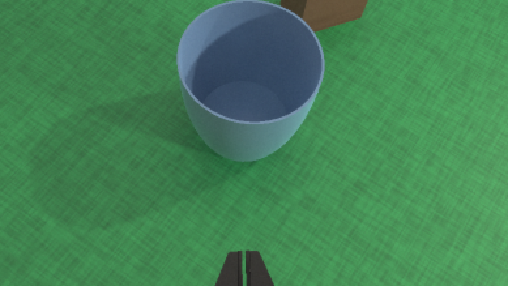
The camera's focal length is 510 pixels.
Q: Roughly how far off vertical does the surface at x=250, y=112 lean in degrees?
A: 90
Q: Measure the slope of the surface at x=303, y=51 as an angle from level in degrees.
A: 87
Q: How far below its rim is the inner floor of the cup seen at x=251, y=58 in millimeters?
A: 61
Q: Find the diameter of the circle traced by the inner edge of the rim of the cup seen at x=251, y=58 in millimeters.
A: 70
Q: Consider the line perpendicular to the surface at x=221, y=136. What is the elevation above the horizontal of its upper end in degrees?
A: 4
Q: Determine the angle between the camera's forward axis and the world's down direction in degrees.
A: 27
